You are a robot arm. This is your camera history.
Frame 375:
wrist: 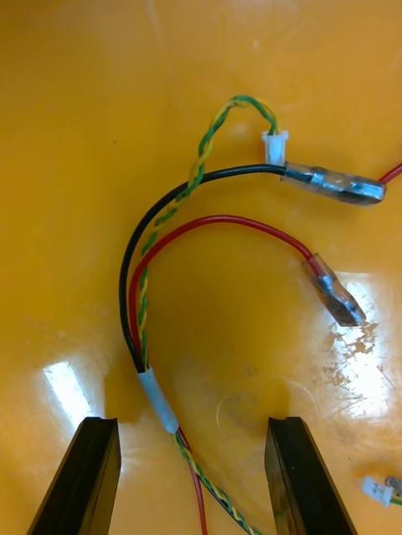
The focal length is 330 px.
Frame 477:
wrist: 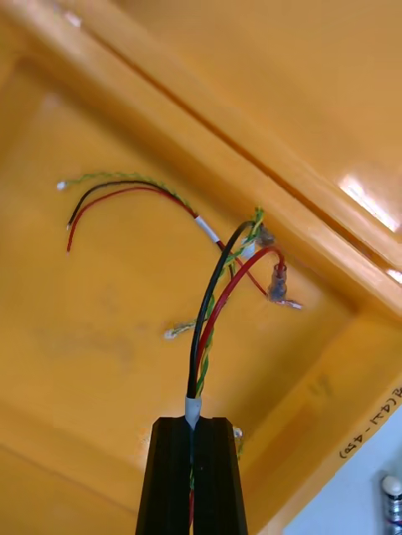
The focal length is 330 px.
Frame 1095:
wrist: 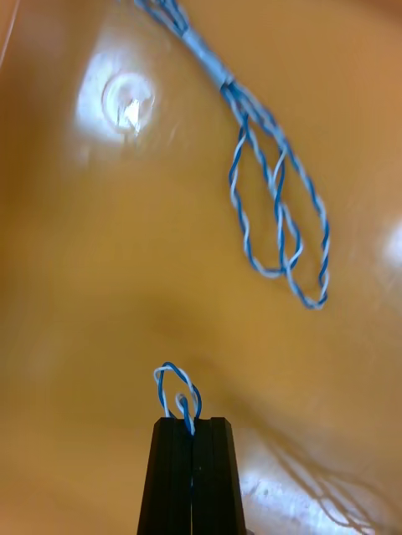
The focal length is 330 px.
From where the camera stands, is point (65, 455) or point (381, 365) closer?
point (381, 365)
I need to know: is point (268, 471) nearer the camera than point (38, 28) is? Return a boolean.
false
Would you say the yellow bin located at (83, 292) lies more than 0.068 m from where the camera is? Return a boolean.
true
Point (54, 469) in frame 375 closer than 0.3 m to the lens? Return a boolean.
true
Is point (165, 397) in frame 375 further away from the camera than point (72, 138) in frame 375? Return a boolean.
true
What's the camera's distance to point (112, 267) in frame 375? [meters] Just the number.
0.091
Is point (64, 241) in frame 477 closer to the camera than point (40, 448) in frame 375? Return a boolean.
false
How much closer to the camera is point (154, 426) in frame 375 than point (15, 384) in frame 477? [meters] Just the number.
0.148
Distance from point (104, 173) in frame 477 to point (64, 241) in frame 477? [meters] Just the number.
0.055
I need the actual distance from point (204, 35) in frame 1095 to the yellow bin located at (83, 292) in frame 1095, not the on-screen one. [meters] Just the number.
0.097
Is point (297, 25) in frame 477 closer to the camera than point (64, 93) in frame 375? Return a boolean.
false
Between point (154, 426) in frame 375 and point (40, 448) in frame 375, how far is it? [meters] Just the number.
0.042
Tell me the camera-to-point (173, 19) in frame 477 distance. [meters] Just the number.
0.207
